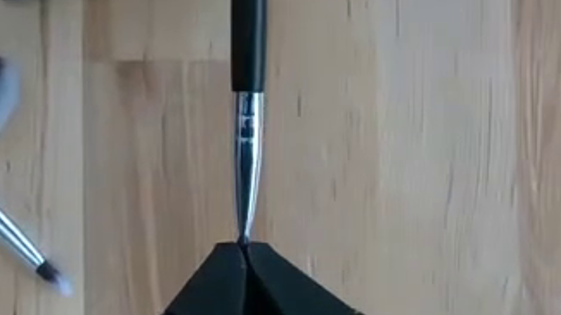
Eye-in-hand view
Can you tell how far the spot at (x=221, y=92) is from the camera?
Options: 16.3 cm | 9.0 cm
16.3 cm

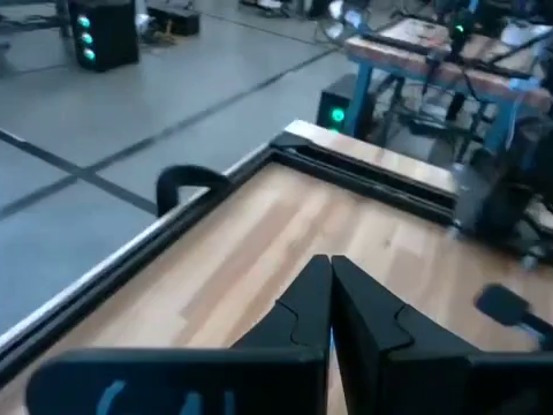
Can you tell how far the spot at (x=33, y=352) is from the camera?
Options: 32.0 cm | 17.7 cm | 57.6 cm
32.0 cm

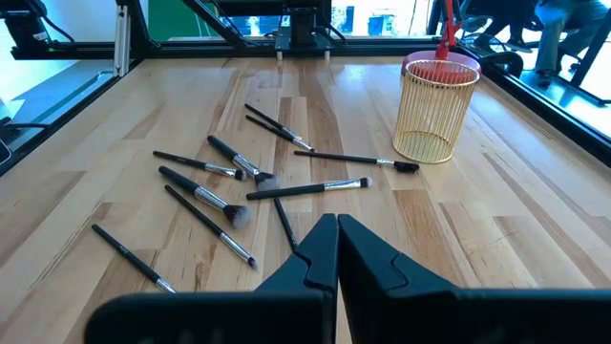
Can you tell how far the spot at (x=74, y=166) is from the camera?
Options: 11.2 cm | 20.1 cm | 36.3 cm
36.3 cm

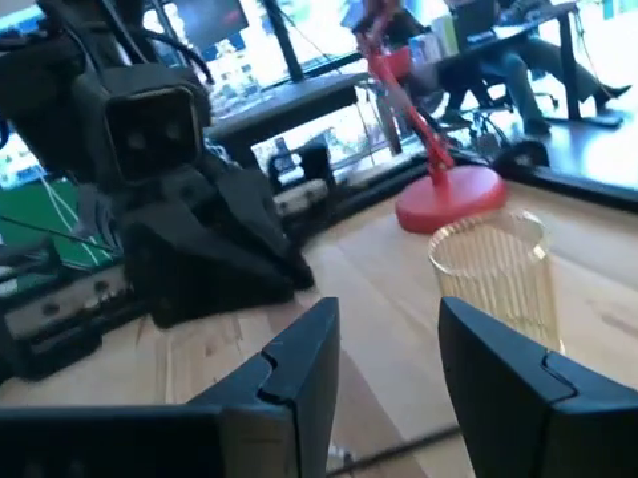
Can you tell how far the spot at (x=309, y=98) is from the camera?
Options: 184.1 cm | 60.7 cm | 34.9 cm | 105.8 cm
105.8 cm

